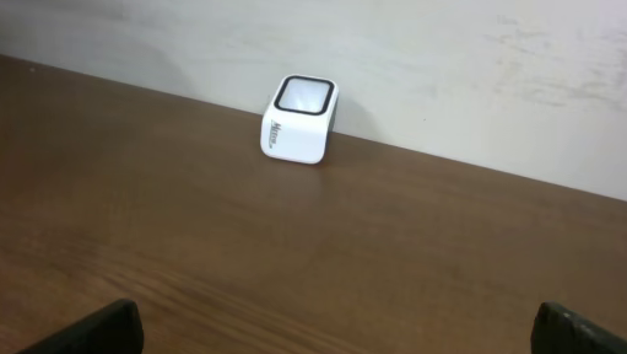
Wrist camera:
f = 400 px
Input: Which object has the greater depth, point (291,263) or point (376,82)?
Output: I think point (376,82).
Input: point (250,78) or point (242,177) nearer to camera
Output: Point (242,177) sits closer.
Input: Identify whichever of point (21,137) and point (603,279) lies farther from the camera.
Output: Point (21,137), I'd say.
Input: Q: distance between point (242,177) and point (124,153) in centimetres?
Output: Best guess: 16.7 centimeters.
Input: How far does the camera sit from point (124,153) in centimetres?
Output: 54.1 centimeters.
